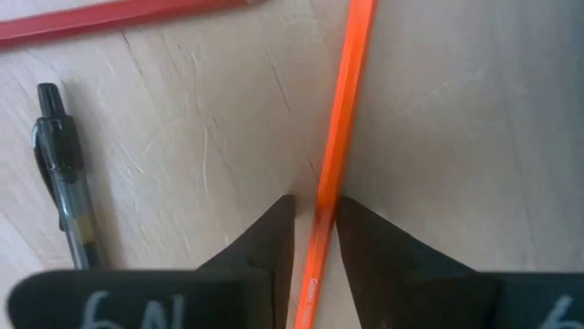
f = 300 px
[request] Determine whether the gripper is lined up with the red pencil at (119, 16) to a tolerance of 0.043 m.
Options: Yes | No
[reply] No
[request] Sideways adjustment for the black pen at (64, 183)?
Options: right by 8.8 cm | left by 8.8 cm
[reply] left by 8.8 cm
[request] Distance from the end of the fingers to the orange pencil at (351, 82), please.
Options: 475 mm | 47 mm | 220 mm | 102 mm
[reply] 47 mm
